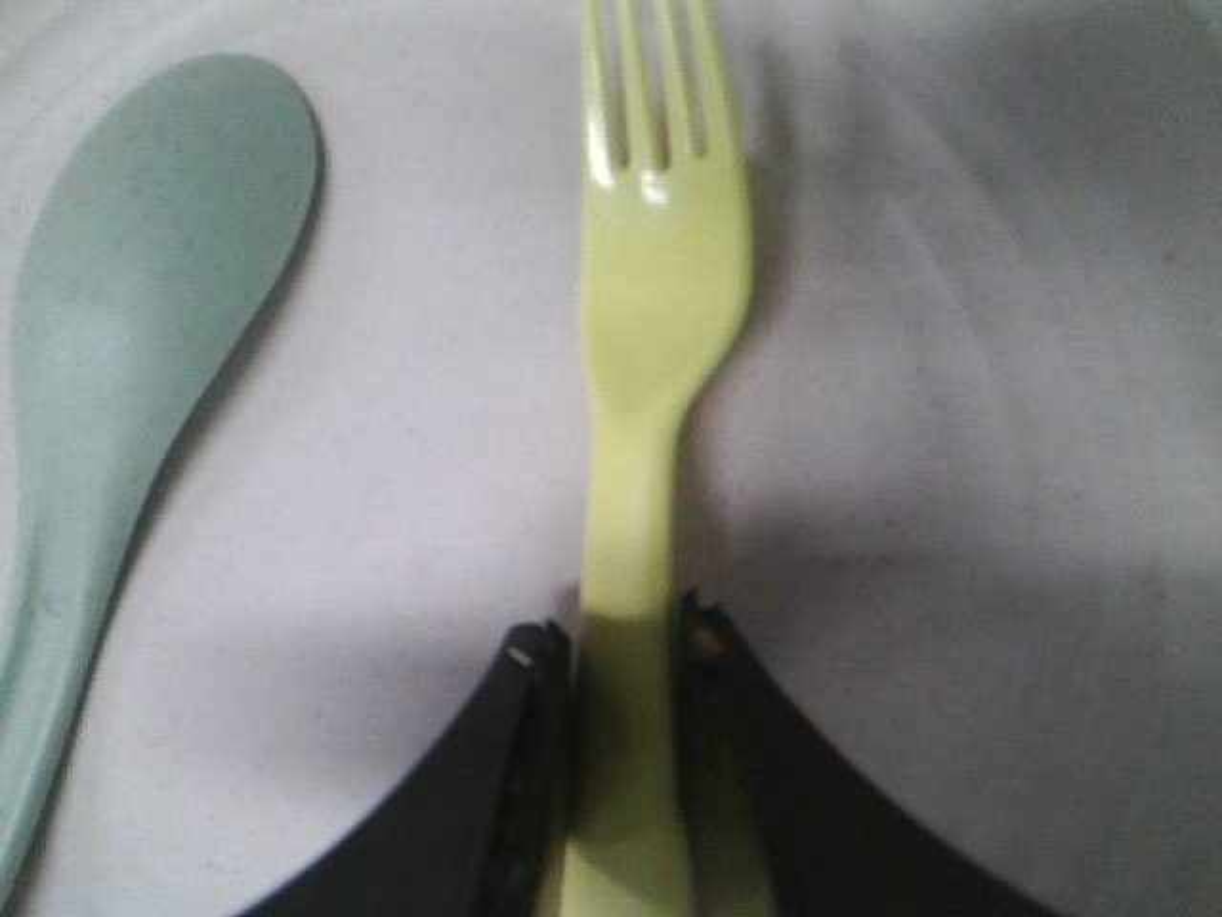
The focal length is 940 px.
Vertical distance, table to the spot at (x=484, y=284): 0.0 centimeters
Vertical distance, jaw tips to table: 1.9 centimeters
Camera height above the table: 13.4 centimeters
